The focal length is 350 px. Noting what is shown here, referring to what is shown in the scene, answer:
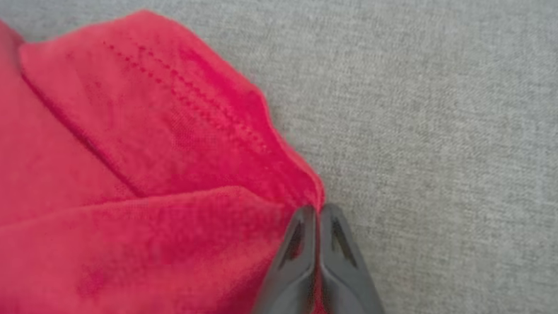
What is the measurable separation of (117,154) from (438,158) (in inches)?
4.08

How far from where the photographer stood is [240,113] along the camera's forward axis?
0.400 feet

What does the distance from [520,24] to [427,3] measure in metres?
0.03

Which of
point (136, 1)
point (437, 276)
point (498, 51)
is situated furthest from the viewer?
point (136, 1)

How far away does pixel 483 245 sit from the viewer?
0.09 metres

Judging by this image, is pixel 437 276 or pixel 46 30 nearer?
pixel 437 276

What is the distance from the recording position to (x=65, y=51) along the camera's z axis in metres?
0.14

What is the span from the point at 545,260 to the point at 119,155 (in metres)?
0.14

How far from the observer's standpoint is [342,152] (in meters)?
0.11

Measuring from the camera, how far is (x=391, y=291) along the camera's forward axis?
9.0 cm

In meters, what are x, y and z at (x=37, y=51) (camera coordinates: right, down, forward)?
(-0.083, -0.036, 0.136)

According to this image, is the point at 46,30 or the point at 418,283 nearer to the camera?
the point at 418,283

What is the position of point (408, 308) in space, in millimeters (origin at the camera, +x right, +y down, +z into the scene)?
(36, 42, 87)

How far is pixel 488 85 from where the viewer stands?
4.27 inches

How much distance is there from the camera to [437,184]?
0.10 metres

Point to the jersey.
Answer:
[89, 207]

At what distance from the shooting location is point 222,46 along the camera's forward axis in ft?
0.44

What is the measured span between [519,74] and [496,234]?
2.19 inches
